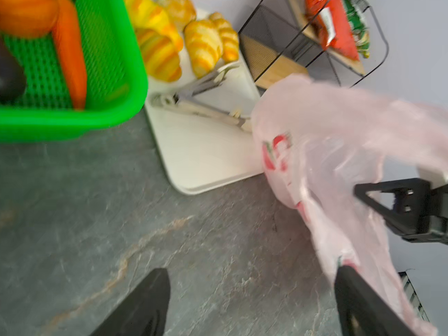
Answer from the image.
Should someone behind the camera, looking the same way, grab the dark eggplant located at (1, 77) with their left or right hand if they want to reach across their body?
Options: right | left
right
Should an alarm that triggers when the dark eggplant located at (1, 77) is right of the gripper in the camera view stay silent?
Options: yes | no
yes
